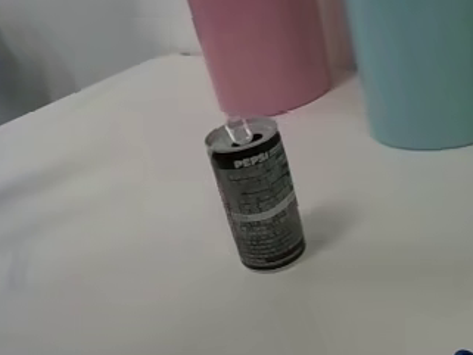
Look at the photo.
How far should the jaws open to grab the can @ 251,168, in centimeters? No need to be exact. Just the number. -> 5
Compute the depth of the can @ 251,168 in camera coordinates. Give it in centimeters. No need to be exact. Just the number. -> 39
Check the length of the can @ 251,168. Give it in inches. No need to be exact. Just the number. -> 4
